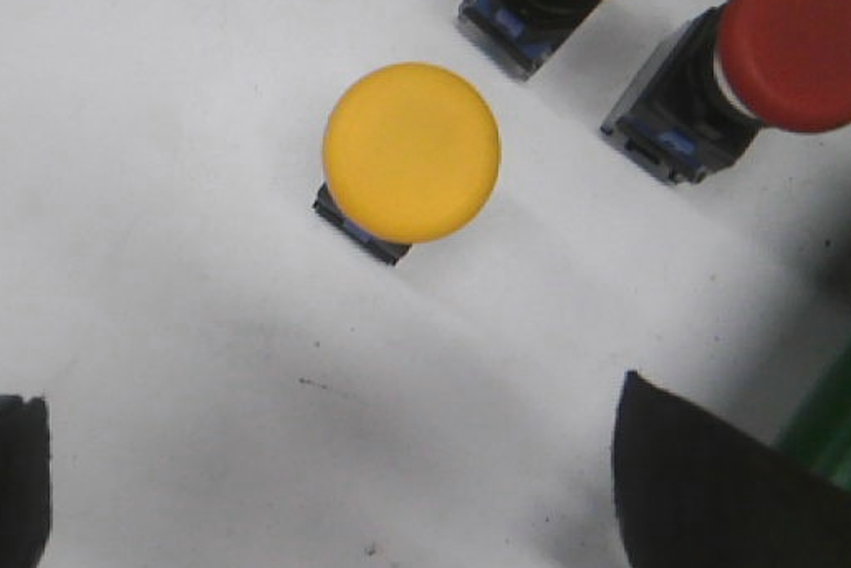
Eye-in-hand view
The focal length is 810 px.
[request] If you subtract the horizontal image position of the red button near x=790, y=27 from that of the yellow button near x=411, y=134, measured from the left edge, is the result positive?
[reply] no
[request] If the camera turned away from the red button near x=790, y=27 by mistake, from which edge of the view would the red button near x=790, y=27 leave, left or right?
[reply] right
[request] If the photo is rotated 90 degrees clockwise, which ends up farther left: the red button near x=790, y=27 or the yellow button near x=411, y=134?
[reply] the yellow button
